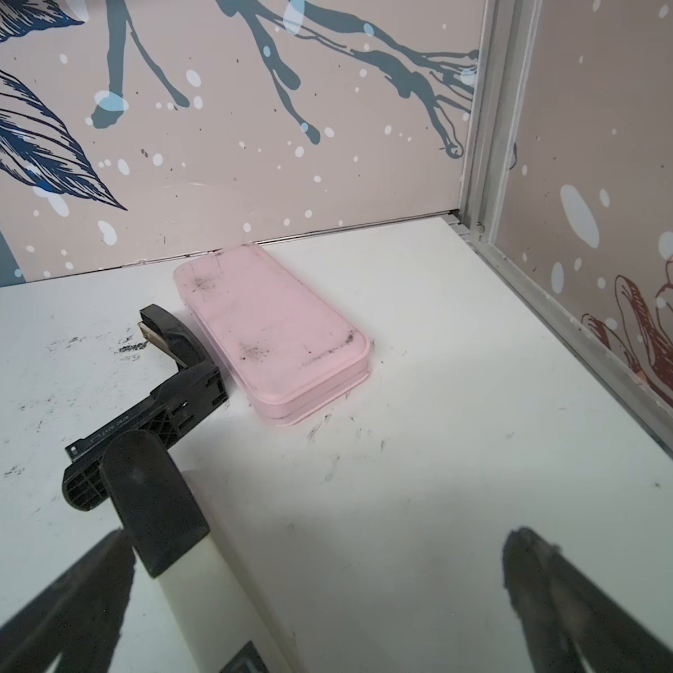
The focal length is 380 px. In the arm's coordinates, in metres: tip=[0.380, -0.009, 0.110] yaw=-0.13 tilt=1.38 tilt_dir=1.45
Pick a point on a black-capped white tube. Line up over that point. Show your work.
Black-capped white tube: pixel (158, 506)
Where the gripper would land: (330, 666)
Offset right in the image ≈ -0.067 m
Offset up in the image ≈ 0.038 m
Image right, in the arm's axes = (cos(yaw), sin(yaw)) = (cos(-0.13), sin(-0.13)) = (0.992, -0.130)
Image up, in the arm's axes = (-sin(yaw), cos(yaw)) = (0.130, 0.992)
Move = offset right · image right + offset up · image up = -0.067 · (0.992, -0.130) + 0.038 · (0.130, 0.992) = (-0.062, 0.046) m
Goal = tip + move = (0.380, -0.009) + (-0.062, 0.046) = (0.318, 0.037) m
Distance to move = √((-0.062)² + 0.046²) = 0.077 m
Lined up already (within 0.02 m)? 0.077 ≥ 0.02, so no
